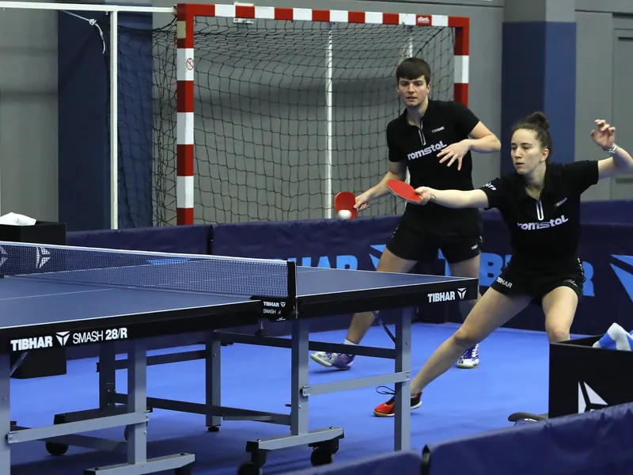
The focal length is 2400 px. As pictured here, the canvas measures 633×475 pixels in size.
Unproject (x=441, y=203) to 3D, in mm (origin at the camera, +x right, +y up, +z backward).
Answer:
(533, 147, -10273)

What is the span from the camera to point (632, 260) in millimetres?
15977

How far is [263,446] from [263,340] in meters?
1.39

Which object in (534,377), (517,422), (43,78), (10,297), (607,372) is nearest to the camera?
(607,372)

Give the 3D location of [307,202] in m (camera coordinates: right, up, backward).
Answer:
(-0.07, 0.29, -19.61)

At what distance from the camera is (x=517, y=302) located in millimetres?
10586

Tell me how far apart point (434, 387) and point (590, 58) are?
35.0 ft

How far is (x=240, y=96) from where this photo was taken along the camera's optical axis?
735 inches

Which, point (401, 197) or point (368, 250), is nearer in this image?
point (401, 197)

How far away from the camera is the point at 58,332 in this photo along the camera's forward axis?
7.39 m

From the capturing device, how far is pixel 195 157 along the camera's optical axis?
18156 mm

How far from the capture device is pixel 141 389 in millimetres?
8453

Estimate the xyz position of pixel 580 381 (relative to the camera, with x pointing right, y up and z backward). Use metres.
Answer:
(0.82, -0.45, -7.46)

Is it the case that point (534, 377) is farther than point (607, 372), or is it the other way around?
point (534, 377)

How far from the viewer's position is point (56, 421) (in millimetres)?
9914

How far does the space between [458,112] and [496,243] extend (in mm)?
4266

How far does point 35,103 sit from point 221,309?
881 centimetres

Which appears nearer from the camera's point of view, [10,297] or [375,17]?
[10,297]

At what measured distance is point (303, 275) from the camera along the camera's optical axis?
33.9 feet

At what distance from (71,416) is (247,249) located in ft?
19.7

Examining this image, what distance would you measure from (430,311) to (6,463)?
10.4 m

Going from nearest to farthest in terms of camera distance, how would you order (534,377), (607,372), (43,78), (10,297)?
(607,372), (10,297), (534,377), (43,78)

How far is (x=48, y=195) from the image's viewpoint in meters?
17.0
